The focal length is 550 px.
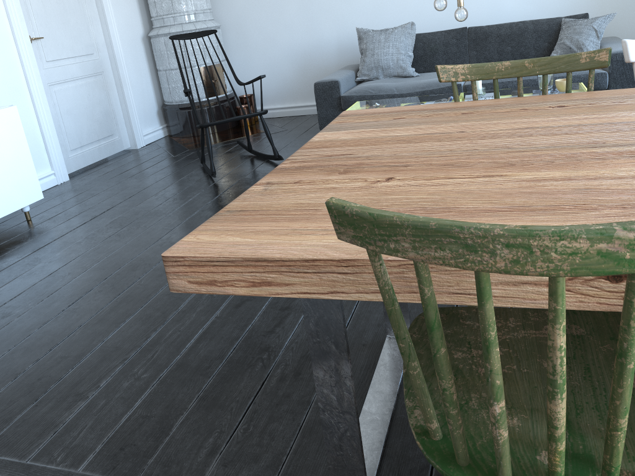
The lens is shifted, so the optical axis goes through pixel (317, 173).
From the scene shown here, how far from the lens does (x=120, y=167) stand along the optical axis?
4.61 meters

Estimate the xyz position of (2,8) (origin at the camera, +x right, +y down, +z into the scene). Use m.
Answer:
(-2.27, -1.19, 3.95)

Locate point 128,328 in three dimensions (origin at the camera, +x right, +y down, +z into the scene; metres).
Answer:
(-0.71, 0.58, 2.04)

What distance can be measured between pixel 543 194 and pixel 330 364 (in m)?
0.54

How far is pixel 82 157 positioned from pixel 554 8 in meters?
4.28

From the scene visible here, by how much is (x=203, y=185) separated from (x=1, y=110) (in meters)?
1.29

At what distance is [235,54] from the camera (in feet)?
19.1

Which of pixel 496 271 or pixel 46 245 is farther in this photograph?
pixel 46 245

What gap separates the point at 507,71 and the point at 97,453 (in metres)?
1.54

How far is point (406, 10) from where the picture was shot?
5.14 meters

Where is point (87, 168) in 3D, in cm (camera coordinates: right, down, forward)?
(-200, -4, 474)

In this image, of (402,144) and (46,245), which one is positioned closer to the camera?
(402,144)

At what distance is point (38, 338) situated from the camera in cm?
206

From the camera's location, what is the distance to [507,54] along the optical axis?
4561 mm

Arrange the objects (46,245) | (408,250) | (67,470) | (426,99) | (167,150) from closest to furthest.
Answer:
(408,250), (67,470), (46,245), (167,150), (426,99)

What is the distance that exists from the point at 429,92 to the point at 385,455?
319cm

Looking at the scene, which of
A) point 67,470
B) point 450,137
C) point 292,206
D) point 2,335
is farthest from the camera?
point 2,335

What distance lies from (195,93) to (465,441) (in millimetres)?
5022

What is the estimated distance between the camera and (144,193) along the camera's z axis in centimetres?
376

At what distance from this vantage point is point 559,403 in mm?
570

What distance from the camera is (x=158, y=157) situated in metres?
4.80

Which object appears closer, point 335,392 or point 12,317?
point 335,392

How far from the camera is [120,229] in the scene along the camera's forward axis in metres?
3.11
